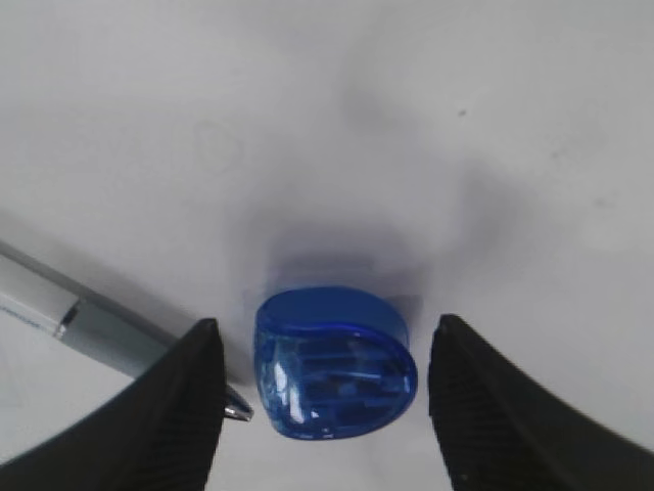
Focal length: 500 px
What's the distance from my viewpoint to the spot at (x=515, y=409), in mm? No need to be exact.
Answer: 78 millimetres
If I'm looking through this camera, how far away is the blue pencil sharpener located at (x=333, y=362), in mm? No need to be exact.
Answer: 121 millimetres
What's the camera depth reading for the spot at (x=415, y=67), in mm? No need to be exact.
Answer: 110 millimetres
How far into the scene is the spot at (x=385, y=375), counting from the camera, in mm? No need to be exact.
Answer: 122 millimetres
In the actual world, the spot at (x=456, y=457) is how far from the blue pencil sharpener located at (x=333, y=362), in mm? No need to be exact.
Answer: 34 millimetres
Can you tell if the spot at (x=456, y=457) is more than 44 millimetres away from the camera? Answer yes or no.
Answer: yes
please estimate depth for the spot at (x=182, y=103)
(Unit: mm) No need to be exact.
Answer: 114 millimetres
